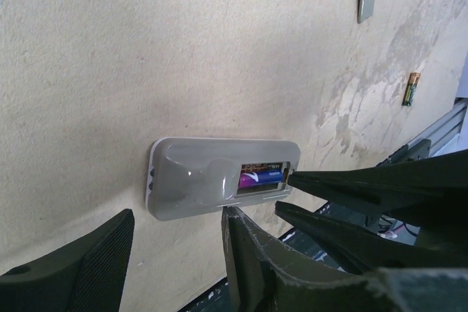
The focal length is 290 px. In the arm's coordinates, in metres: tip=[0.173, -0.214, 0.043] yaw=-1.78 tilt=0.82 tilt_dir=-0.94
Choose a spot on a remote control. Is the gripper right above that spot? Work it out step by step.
Remote control: at (197, 177)
Where the gripper would land: (163, 199)
Offset right in the image ≈ 0.019 m
Offset up in the image ≈ 0.010 m
Image right, in the arm's axes = (cos(yaw), sin(yaw)) = (cos(-1.78), sin(-1.78)) = (-0.208, -0.978)
Image up, in the arm's axes = (-sin(yaw), cos(yaw)) = (0.978, -0.208)
Move = offset right × image right + offset up × image up = 0.019 × (-0.208, -0.978) + 0.010 × (0.978, -0.208) = (0.006, -0.021) m
Goal = tip + move = (0.173, -0.214) + (0.006, -0.021) = (0.179, -0.235) m
Distance to move = √(0.006² + (-0.021)²) = 0.022 m
Lined up (within 0.02 m)? 0.022 ≥ 0.02, so no
